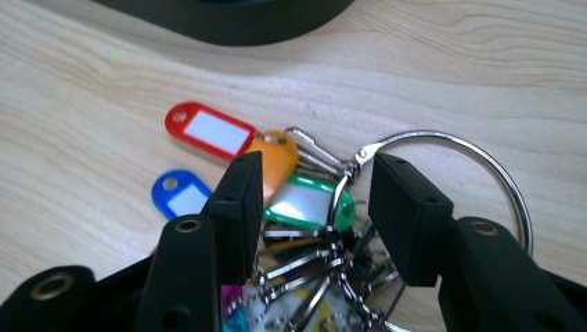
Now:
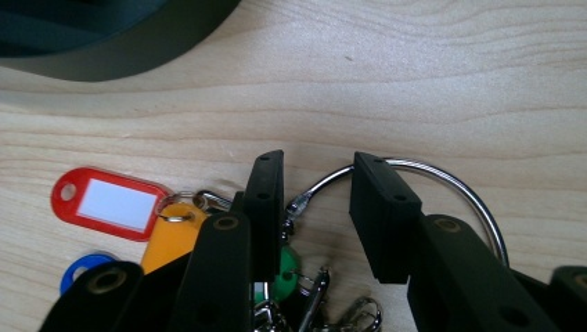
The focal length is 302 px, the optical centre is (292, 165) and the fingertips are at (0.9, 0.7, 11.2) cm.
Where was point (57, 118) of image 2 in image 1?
[184, 65]
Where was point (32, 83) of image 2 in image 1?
[173, 40]
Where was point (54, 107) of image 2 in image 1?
[184, 57]
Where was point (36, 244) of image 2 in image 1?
[135, 156]
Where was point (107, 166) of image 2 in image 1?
[212, 105]
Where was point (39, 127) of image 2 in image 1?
[168, 70]
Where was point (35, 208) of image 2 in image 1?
[145, 127]
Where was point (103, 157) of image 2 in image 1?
[211, 97]
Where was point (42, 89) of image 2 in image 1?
[179, 44]
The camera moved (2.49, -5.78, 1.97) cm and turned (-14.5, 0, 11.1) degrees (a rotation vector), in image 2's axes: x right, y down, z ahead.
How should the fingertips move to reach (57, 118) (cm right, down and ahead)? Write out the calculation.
In image 1: (184, 65)
Lens distortion: small
Corrected for the turn = (184, 65) rotated by (14.5, 0, -11.1) degrees = (144, -2)
Parallax in y = -2 - 118 = -120 px
Pixels from centre = -2 - 165 = -167 px
Depth = (focal length · move down - pixels from centre · move ahead) / parallax = (302 · (-5.78) - (-167) · 1.97) / (-120) = (-1745.56 - (-328.99)) / (-120) = -1416.57 / (-120) = 11.8 cm
Right of the camera = (x - centre x) · depth / focal length = (57 - 292) · 11.8 / 302 = -9.2 cm
Down from the camera = (y - centre y) · depth / focal length = (118 - 165) · 11.8 / 302 = -1.8 cm
Offset = (right, down, depth) - fingertips = (-9.2, -1.8, 11.8) - (0.9, 0.7, 11.2) = (-10.1, -2.5, 0.6) cm
Is that point where the fingertips would close? no
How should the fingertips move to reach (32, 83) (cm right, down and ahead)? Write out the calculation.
In image 1: (173, 40)
Lens distortion: small
Corrected for the turn = (173, 40) rotated by (14.5, 0, -11.1) degrees = (123, -31)
Parallax in y = -31 - 83 = -114 px
Pixels from centre = -31 - 165 = -196 px
Depth = (focal length · move down - pixels from centre · move ahead) / parallax = (302 · (-5.78) - (-196) · 1.97) / (-114) = (-1745.56 - (-386.12)) / (-114) = -1359.44 / (-114) = 11.9 cm
Right of the camera ≈ -10.4 cm
Down from the camera ≈ -3.3 cm
Offset = (right, down, depth) - fingertips = (-10.4, -3.3, 11.9) - (0.9, 0.7, 11.2) = (-11.3, -4.0, 0.7) cm
Is that point where the fingertips would close? no
